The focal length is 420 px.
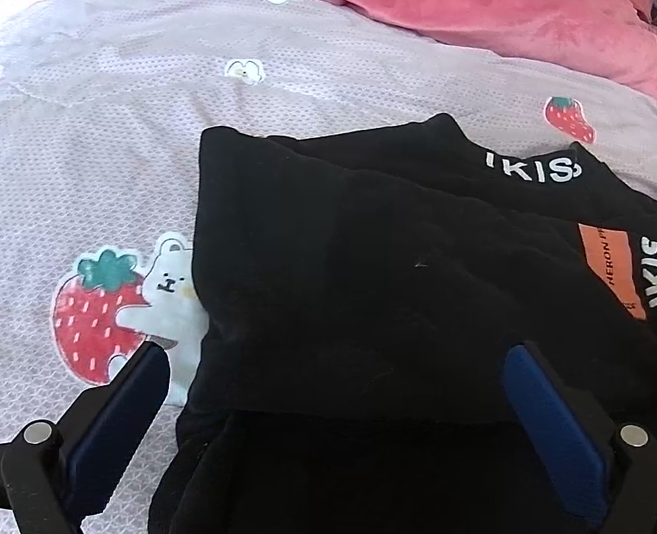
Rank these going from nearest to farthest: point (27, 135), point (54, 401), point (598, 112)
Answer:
point (54, 401) < point (27, 135) < point (598, 112)

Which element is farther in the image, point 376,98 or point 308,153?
point 376,98

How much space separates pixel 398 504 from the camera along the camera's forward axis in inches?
4.83

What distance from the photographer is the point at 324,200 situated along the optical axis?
0.667 feet

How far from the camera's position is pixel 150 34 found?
13.11 inches

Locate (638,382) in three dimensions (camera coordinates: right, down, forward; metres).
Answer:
(0.161, 0.064, 0.166)

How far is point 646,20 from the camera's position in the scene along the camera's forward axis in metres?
0.81

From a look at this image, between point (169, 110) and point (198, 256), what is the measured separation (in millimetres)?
148

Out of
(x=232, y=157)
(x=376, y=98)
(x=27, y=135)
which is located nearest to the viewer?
(x=232, y=157)

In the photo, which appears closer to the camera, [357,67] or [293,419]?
[293,419]

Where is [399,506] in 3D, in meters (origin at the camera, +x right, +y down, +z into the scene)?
(0.023, 0.082, 0.122)

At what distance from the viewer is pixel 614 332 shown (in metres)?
0.18

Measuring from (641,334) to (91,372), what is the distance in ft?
0.90

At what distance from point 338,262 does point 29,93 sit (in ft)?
0.99

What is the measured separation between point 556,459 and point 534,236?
0.17 metres

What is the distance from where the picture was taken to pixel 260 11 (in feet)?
1.29

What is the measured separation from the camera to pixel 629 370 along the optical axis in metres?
0.17

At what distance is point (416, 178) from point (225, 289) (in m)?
0.14

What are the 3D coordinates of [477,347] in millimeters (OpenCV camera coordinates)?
(60, 33, 158)

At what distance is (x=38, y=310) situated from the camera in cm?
16.1

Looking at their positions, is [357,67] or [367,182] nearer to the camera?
[367,182]

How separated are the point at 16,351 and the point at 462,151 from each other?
28.7 cm

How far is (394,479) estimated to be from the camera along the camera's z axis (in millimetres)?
129
